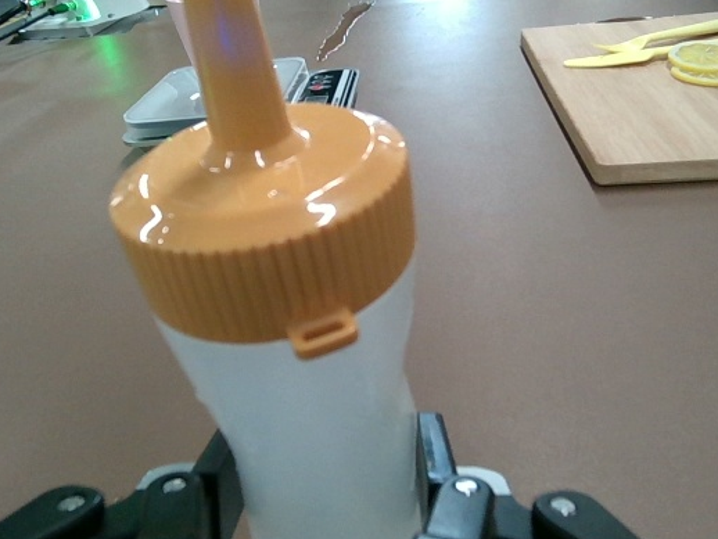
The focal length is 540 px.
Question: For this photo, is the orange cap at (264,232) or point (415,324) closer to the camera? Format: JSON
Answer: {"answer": "orange cap at (264,232)"}

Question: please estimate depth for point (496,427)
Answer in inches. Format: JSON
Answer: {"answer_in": 8.9}

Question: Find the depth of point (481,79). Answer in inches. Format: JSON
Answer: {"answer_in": 21.0}

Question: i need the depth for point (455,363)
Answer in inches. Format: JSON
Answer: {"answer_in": 10.1}

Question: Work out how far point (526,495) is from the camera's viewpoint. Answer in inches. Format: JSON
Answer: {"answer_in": 8.0}

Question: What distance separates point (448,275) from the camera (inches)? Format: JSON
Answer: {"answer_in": 12.1}

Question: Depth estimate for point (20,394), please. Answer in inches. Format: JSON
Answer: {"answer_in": 10.9}

